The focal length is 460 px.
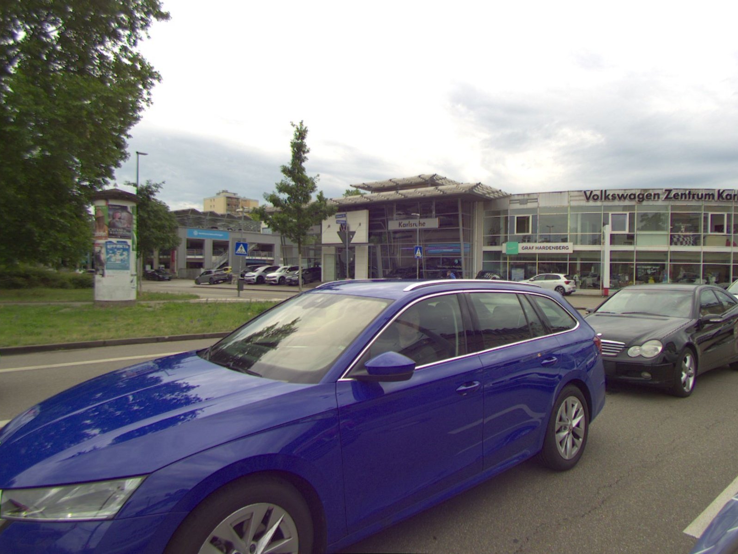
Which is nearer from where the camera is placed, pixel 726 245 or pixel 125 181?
pixel 125 181

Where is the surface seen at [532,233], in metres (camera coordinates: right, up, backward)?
(12.77, 3.21, -35.27)

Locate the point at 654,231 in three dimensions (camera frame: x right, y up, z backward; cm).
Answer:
(1986, 304, -3136)

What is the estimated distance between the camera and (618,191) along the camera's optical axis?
104 ft

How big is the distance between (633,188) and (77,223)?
3453 centimetres

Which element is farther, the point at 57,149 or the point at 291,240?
the point at 57,149

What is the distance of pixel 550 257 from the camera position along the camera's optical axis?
38.0 meters

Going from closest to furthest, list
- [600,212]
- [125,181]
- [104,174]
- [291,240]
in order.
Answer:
1. [291,240]
2. [125,181]
3. [104,174]
4. [600,212]

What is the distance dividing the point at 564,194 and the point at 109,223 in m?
29.0

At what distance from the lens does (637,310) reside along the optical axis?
7.84 meters

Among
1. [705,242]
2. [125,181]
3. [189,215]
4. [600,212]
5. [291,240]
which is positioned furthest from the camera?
[189,215]

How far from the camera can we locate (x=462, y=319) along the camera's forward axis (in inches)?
167

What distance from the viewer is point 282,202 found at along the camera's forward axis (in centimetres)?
1684

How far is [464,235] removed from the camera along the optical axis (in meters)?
37.5

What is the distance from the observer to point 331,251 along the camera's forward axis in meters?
41.8

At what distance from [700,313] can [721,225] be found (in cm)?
3543

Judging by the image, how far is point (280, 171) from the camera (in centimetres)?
1681

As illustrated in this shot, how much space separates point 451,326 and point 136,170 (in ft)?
98.7

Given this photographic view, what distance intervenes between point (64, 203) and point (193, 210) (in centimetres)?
4605

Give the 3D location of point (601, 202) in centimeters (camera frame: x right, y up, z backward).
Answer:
(1656, 508, -3216)

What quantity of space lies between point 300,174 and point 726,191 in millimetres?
30750

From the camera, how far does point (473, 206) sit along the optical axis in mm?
36859

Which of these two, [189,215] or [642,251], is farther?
[189,215]
